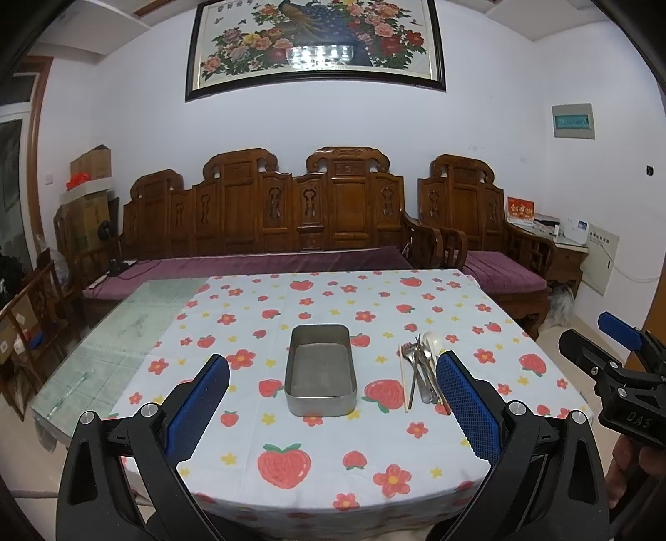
Input: I want to know how far the spot at (199, 105) is from the spot at (155, 248).
[A] 109 cm [B] 56 cm
Output: [A]
Input: Can you tell if the spot at (505, 149) is more than 80 cm away from the camera?
[A] Yes [B] No
Output: [A]
Input: Which has the larger distance to the camera, the spot at (199, 105) or the spot at (497, 177)?
[A] the spot at (199, 105) [B] the spot at (497, 177)
Output: [B]
